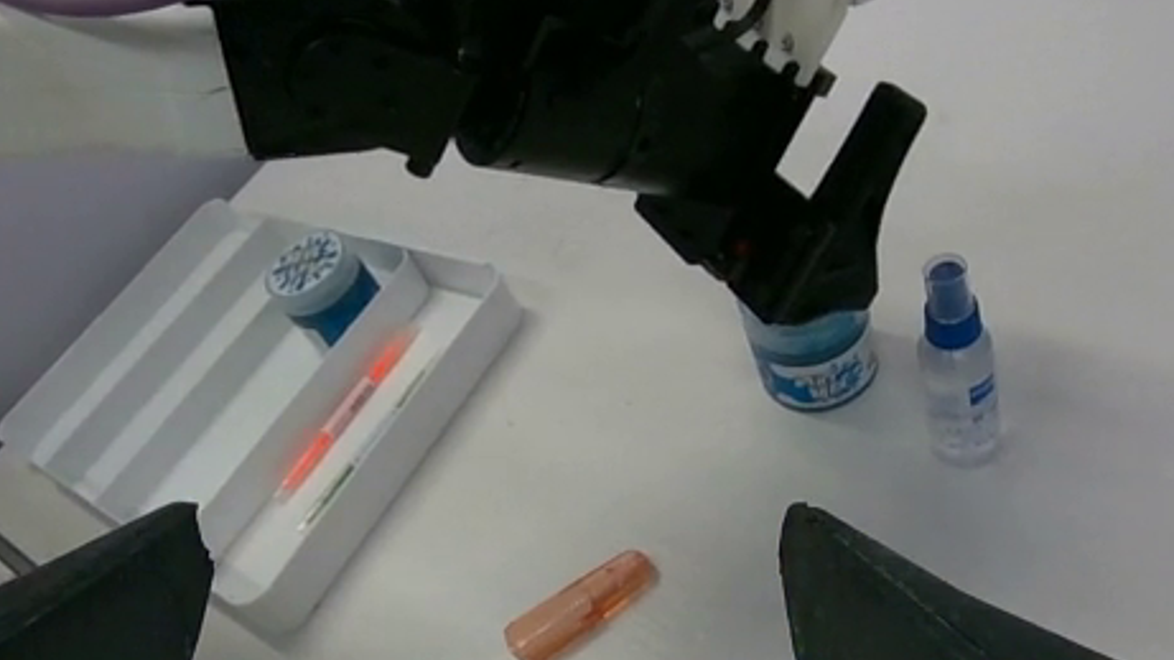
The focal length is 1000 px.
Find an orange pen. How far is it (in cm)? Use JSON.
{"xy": [612, 587], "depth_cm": 51.5}
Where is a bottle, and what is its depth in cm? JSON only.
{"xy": [956, 345], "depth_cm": 42.6}
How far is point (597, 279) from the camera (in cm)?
67.0
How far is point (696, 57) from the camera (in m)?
0.354
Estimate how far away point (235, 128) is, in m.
0.319
